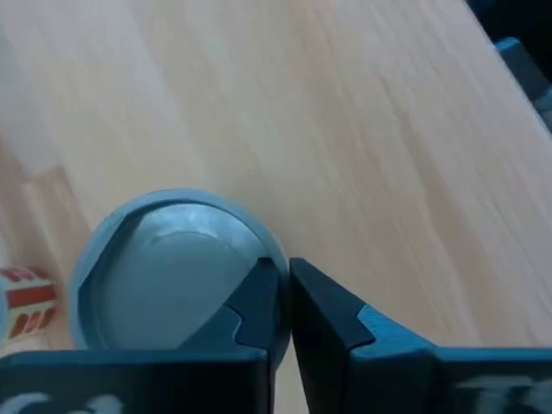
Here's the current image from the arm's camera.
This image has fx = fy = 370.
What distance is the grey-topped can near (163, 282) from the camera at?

11.1 cm or so.

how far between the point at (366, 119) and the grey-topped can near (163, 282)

Straight line: 25.6 cm.

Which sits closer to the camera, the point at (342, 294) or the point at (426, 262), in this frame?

I'd say the point at (342, 294).

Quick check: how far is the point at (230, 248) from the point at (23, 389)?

Roughly 7.8 cm in a straight line.

